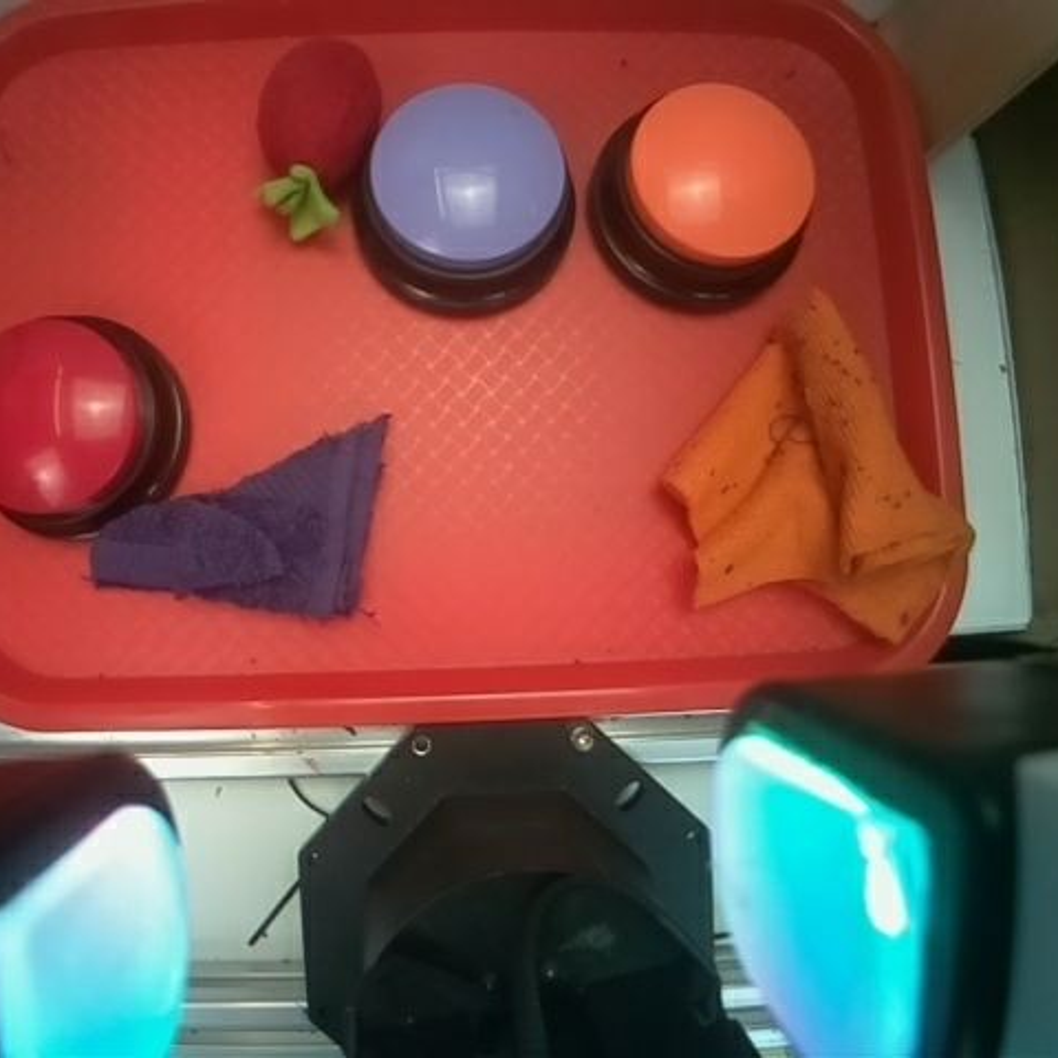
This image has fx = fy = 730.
Can I get the width of the orange button? 7.0 centimeters
How far is the orange button from me, looking through this camera? 25.9 centimeters
